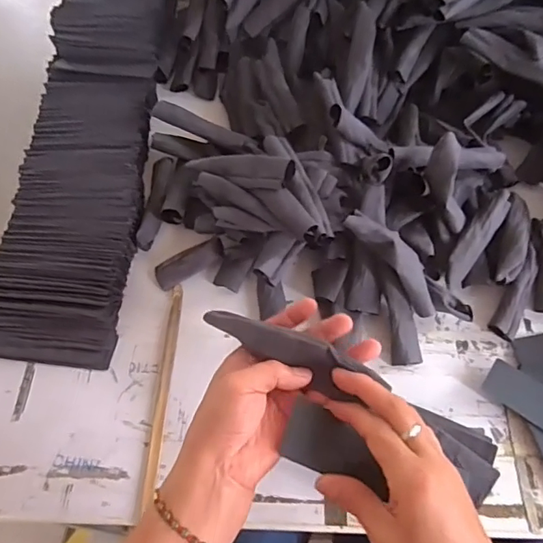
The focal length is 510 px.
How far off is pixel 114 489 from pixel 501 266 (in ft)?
1.61

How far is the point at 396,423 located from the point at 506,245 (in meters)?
0.36

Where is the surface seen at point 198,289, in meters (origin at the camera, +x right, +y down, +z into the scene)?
(-0.091, 0.022, 0.631)

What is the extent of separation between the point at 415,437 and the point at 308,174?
34.9 centimetres

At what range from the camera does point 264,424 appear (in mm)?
368

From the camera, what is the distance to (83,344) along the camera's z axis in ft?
1.92

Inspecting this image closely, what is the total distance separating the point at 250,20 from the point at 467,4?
314 millimetres

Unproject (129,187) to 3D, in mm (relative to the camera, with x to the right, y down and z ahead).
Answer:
(-186, -110, 662)

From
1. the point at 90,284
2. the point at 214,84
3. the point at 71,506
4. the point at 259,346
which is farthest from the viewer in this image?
the point at 214,84

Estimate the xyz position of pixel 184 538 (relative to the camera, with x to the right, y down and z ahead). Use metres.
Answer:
(-0.057, 0.175, 0.331)

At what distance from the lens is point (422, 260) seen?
596 millimetres

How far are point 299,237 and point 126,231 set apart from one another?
22.5cm

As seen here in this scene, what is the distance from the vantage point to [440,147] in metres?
0.58

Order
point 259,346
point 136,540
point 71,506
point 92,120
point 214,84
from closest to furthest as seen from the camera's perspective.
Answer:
point 136,540 < point 259,346 < point 71,506 < point 92,120 < point 214,84

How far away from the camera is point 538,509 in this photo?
0.50 metres

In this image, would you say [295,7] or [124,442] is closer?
[124,442]

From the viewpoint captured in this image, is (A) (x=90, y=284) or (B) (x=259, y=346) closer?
(B) (x=259, y=346)

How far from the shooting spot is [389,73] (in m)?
0.72

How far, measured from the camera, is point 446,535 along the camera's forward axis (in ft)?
0.98

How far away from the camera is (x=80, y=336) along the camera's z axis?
58.4 cm

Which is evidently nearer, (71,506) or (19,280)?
(71,506)

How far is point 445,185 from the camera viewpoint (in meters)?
0.58

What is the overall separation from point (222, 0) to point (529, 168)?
0.51m
